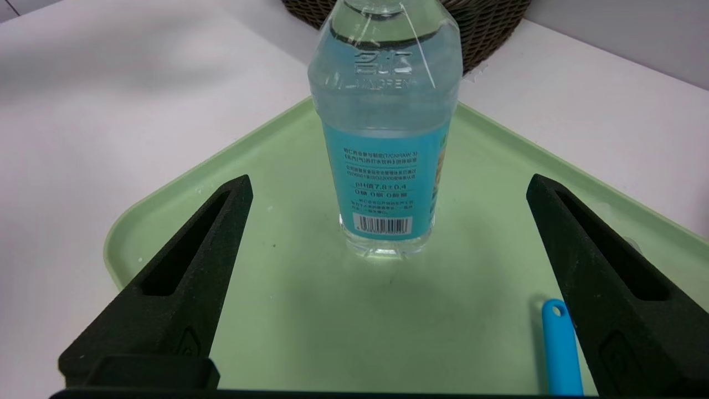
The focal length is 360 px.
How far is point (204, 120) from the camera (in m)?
0.32
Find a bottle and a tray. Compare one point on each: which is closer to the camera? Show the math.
Bottle: pixel (385, 71), depth ≈ 12.4 cm
Tray: pixel (343, 322), depth ≈ 20.4 cm
Depths: 12.4 < 20.4
Answer: bottle
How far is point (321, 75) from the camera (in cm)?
13.3
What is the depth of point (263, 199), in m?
0.26
